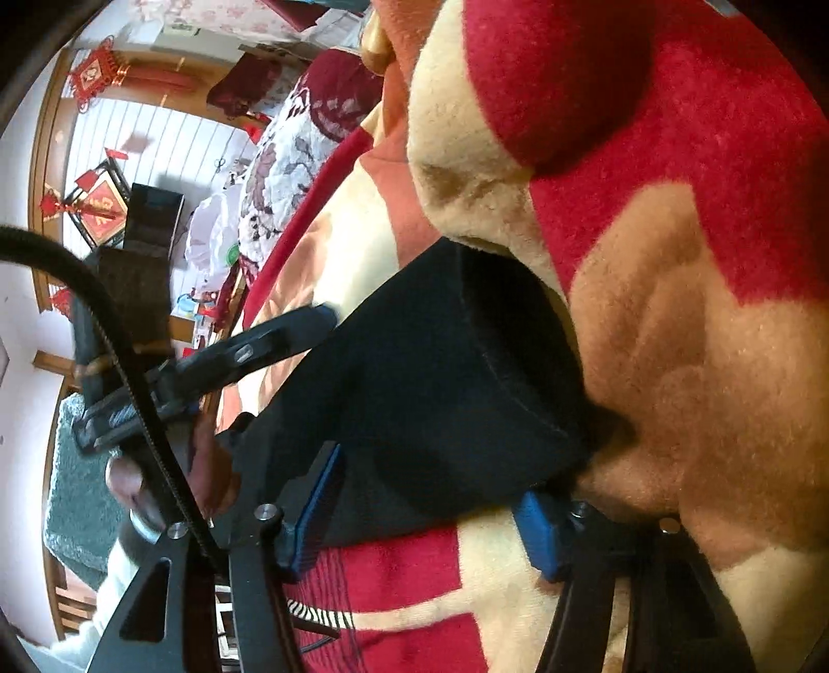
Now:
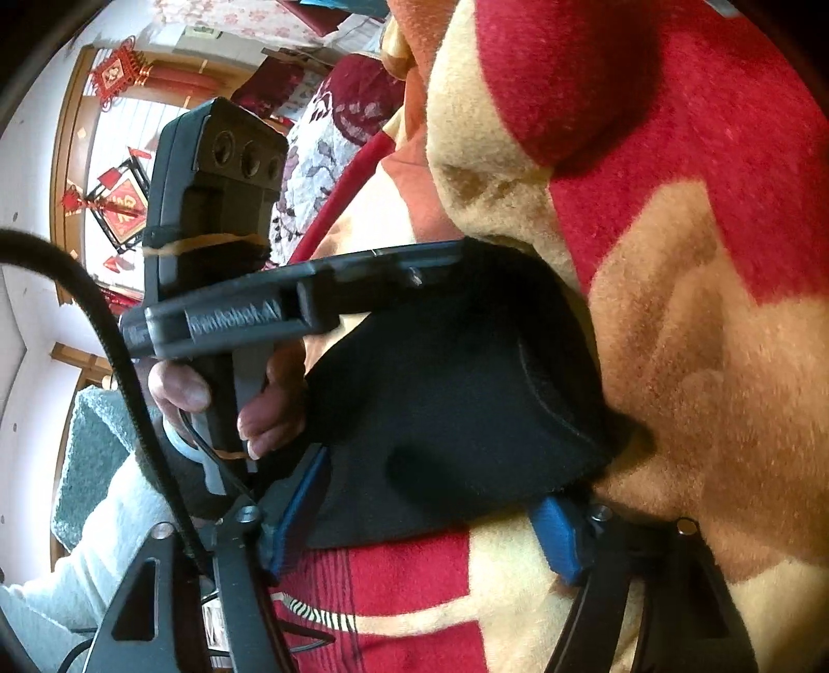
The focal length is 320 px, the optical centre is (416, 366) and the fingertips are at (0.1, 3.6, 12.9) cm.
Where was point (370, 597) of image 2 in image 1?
[365, 593]
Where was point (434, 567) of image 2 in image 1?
[425, 562]
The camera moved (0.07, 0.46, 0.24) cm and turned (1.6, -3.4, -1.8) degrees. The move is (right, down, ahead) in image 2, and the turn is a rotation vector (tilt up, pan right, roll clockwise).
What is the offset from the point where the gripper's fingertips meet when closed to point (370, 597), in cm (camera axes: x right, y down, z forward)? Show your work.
Same point in image 1: (365, 593)
Lens distortion: too large to triangulate
Estimated depth ~ 13.6 cm
Right of the camera ~ -2.5 cm
Down from the camera ~ 12.3 cm
Offset = (right, down, depth) - fingertips = (-2.5, 12.3, 13.6) - (0.1, 3.6, 12.9) = (-2.6, 8.7, 0.7) cm
Is that point where the fingertips would close? no
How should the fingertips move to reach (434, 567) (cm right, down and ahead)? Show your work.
Same point in image 1: (425, 562)
Lens distortion: too large to triangulate
Estimated depth ~ 11.5 cm
Right of the camera ~ 0.8 cm
Down from the camera ~ 8.5 cm
Offset = (right, down, depth) - fingertips = (0.8, 8.5, 11.5) - (0.1, 3.6, 12.9) = (0.7, 4.9, -1.4) cm
Is that point where the fingertips would close? no
